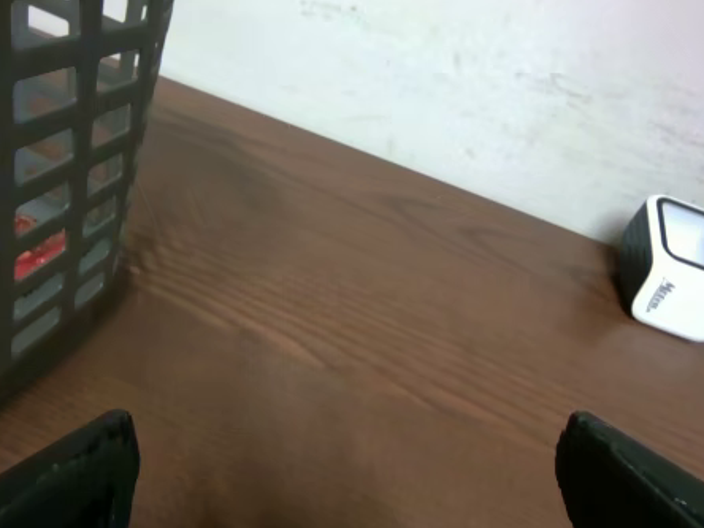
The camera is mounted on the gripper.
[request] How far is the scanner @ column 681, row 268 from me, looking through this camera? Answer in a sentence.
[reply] The z-distance from the camera to the scanner @ column 681, row 268 is 0.459m.
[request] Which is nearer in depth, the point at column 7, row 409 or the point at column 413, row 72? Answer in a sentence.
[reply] The point at column 7, row 409 and the point at column 413, row 72 differ in depth, and the closer of them is the point at column 7, row 409.
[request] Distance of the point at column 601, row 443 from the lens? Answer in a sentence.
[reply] Looking through the camera, the point at column 601, row 443 is about 0.081m away.
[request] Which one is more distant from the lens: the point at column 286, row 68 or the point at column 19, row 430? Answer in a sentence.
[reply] When the point at column 286, row 68 and the point at column 19, row 430 are compared by camera distance, the farther is the point at column 286, row 68.
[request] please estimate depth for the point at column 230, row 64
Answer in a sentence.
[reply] From the lens, the point at column 230, row 64 is about 0.610m away.
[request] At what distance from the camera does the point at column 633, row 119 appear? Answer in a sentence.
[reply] Along the camera's viewing axis, the point at column 633, row 119 is 0.539m out.
